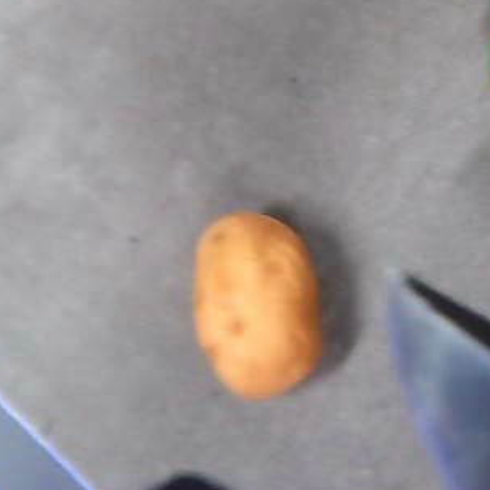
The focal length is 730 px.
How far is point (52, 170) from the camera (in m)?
0.485
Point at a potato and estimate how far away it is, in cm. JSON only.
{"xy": [259, 303], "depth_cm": 34.2}
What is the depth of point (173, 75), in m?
0.474
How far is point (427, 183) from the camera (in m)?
0.386
